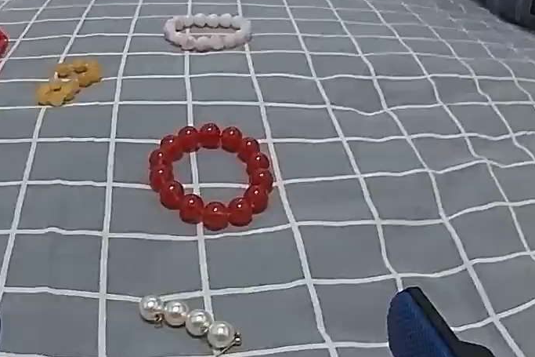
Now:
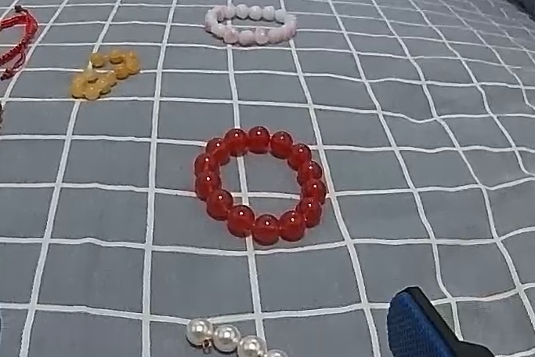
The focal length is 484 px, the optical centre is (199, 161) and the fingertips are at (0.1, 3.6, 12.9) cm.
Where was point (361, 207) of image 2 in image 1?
[307, 193]
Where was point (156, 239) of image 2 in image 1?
[112, 227]
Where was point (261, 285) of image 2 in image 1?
[209, 265]
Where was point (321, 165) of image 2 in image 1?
[269, 157]
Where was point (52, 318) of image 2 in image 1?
[17, 298]
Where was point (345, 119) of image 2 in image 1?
[295, 114]
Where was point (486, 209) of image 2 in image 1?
[433, 191]
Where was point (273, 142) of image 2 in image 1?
[224, 137]
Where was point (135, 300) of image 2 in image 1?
[93, 281]
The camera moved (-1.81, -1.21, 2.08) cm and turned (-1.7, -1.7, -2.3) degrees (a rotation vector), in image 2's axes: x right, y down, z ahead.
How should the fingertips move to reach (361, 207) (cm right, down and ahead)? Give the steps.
Same point in image 1: (307, 193)
Lens distortion: too large to triangulate
Estimated depth: about 24.9 cm
Right of the camera: about 8.7 cm
Down from the camera: about 2.5 cm
From the fingertips = (right, down, depth) - fingertips = (8.7, 2.5, 24.9) - (0.1, 3.6, 12.9) = (8.6, -1.1, 12.0) cm
Between the fingers? no
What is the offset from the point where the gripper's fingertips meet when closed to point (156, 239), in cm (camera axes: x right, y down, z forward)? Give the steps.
Same point in image 1: (112, 227)
Lens distortion: small
With the camera's turn undone = (112, 227) rotated by (1.7, 1.7, 2.3) degrees = (125, 209)
Parallax in x = 125 - 156 = -31 px
Pixels from centre = 125 - 199 = -74 px
Depth = (focal length * move right - pixels from centre * move ahead) / parallax = (484 * (-1.81) - (-74) * 2.08) / (-31) = (-876.04 - (-153.92)) / (-31) = -722.12 / (-31) = 23.3 cm
Right of the camera = (x - centre x) * depth / focal length = (156 - 199) * 23.3 / 484 = -2.1 cm
Down from the camera = (y - centre y) * depth / focal length = (239 - 161) * 23.3 / 484 = 3.8 cm
From the fingertips = (right, down, depth) - fingertips = (-2.1, 3.8, 23.3) - (0.1, 3.6, 12.9) = (-2.2, 0.2, 10.4) cm
Between the fingers? no
